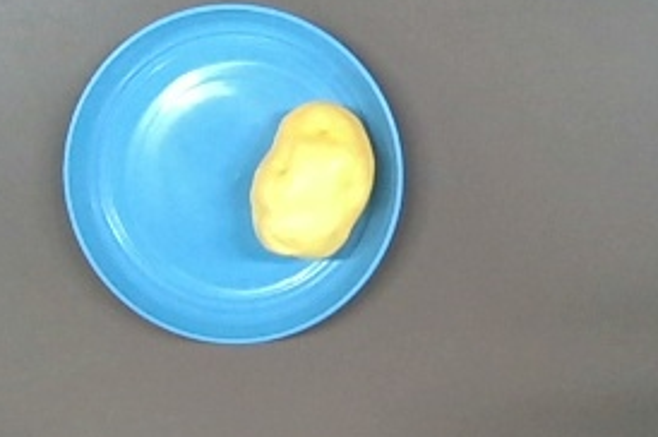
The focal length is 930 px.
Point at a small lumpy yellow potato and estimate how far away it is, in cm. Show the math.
Pixel: (310, 188)
Edge pixels: (278, 253), (349, 112)
Apparent span = sqrt((349 - 278)**2 + (253 - 112)**2) = 158 px
Actual span ~ 9.0 cm
Depth = focal length * actual span / apparent span = 930 * 9.0 / 158 = 53.0 cm
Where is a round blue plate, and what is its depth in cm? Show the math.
Pixel: (178, 116)
Edge pixels: (66, 174), (402, 174)
Apparent span = 402 - 66 = 336 px
Actual span ~ 19.9 cm
Depth = focal length * actual span / apparent span = 930 * 19.9 / 336 = 55.1 cm
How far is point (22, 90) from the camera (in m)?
0.565
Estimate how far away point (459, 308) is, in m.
0.571
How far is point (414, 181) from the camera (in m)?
0.562
